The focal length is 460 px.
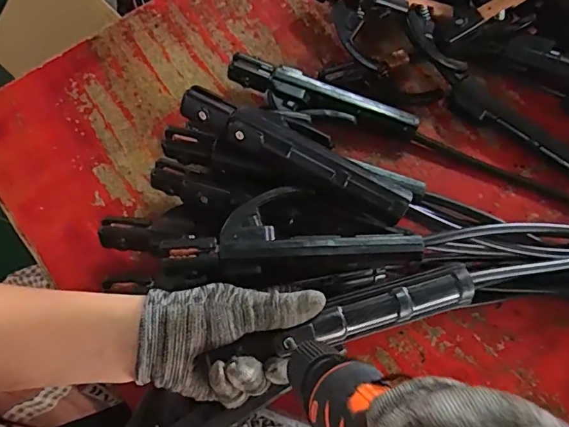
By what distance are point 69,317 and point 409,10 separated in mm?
394

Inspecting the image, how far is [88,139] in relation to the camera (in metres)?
0.482

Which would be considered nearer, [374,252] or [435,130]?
[374,252]

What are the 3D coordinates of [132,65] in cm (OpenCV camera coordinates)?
(-16.6, -16.1, 50.6)

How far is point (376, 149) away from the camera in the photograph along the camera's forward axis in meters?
0.488

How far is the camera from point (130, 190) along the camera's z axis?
0.468m

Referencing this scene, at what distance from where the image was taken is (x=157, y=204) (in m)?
0.465

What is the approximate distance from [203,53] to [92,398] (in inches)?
14.77

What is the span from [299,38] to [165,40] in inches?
5.86

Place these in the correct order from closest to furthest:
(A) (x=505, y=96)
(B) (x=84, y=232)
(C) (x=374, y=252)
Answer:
(C) (x=374, y=252) → (B) (x=84, y=232) → (A) (x=505, y=96)

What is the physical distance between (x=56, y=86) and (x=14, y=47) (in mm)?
282

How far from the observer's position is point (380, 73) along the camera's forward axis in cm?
49.2

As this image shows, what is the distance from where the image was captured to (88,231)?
459 millimetres

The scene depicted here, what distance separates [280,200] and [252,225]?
4.3 centimetres

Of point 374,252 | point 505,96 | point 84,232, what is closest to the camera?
point 374,252

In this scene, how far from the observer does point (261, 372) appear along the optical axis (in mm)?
302

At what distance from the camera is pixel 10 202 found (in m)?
0.467

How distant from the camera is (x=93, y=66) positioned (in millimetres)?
506

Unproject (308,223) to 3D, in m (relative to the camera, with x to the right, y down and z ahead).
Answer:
(0.020, 0.008, 0.391)

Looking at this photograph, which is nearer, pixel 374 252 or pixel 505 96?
pixel 374 252

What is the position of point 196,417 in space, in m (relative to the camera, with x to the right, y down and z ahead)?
(-0.068, 0.157, 0.357)

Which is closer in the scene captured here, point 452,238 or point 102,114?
point 452,238

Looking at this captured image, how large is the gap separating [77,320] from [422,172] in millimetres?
356
